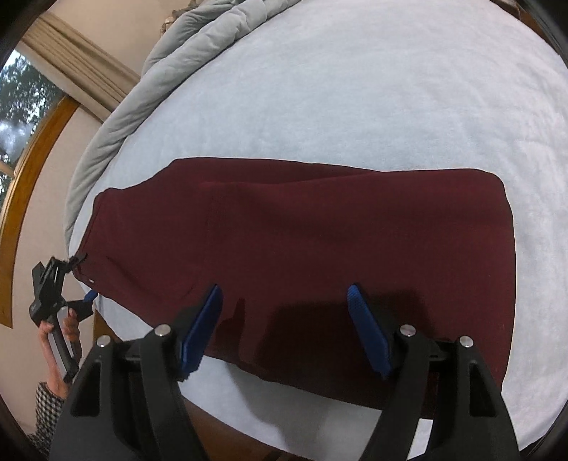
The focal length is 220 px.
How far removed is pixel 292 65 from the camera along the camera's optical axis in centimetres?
29.7

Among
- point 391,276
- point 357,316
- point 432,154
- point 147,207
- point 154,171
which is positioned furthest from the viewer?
point 154,171

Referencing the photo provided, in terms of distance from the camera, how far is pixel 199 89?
0.43 meters

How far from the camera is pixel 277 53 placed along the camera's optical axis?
0.35m

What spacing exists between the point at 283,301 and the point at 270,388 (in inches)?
2.90

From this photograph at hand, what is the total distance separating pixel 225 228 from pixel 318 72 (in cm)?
25.8

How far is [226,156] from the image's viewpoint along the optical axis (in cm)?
25.7

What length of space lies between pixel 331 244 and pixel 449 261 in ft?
0.27

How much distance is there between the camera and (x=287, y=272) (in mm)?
153

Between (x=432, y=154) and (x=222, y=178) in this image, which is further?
(x=222, y=178)

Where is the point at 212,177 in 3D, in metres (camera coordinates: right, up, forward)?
(-0.077, 0.057, 0.225)

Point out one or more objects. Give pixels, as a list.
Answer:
- wood-framed window (19, 116)
- curtain (72, 58)

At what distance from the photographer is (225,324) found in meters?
0.16

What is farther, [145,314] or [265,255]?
[145,314]

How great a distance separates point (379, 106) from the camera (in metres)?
0.18

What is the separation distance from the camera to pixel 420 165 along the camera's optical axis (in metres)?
0.15

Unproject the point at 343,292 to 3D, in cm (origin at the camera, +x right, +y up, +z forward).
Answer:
(3.7, -3.9, 13.2)

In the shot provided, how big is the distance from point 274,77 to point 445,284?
36.4 centimetres
